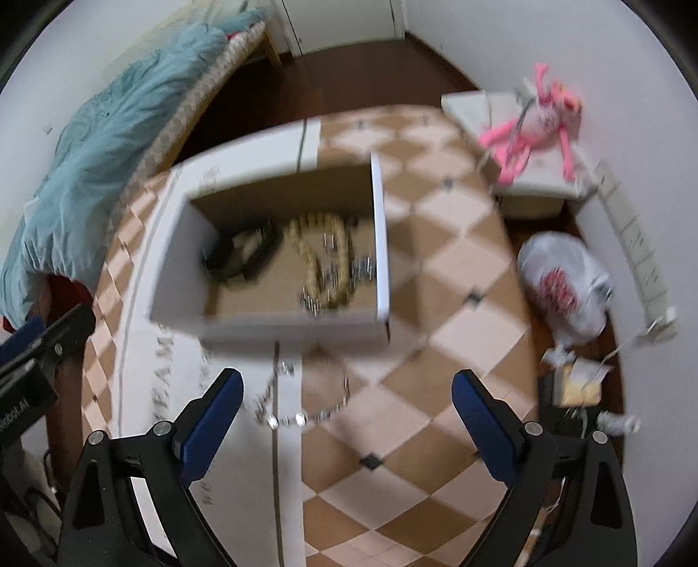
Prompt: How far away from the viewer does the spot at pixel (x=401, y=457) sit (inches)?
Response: 6.5 in.

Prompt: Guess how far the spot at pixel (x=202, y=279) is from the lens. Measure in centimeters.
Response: 23.0 cm.

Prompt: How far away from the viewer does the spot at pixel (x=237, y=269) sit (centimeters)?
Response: 22.2 cm.

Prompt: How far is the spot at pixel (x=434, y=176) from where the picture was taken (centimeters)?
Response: 24.1 cm.

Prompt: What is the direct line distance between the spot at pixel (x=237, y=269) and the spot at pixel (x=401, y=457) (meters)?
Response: 0.202 m.

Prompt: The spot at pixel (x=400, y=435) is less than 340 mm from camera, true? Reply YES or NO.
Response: YES.

